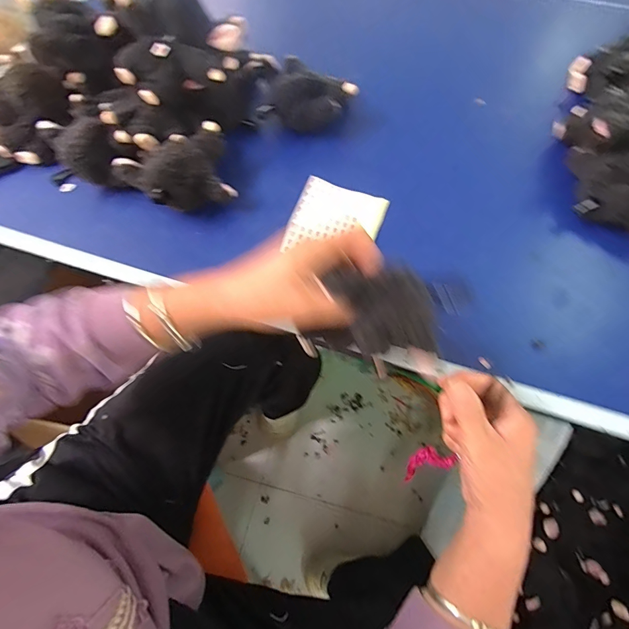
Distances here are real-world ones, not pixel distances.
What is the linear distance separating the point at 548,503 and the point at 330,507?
432mm

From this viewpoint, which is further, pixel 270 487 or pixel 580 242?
pixel 270 487

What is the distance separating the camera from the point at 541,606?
631 millimetres

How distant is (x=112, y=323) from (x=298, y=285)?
159 mm

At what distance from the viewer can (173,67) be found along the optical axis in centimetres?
43.8

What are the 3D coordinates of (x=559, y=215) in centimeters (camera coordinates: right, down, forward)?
(30.7, -12.4, 46.3)

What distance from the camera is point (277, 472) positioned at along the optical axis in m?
0.839

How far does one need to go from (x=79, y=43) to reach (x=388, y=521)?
0.955 metres

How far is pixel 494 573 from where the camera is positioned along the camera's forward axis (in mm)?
286

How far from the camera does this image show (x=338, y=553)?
2.511ft

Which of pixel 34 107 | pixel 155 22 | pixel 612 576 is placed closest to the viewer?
pixel 155 22

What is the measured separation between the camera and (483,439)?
11.62 inches

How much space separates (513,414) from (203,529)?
481mm

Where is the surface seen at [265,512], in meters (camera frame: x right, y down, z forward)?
(-0.108, 0.432, 0.809)

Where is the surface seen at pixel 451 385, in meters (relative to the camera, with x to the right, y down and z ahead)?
(0.114, 0.060, 0.310)

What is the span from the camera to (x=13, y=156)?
47.6 cm

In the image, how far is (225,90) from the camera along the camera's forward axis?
48.2 centimetres

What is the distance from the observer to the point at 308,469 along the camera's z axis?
84.0 cm

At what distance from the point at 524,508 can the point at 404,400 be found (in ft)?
2.005

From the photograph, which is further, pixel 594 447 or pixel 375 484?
pixel 375 484

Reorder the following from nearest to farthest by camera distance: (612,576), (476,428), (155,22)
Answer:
(476,428)
(155,22)
(612,576)

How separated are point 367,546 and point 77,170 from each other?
836 mm

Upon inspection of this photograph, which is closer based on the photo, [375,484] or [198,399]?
[198,399]
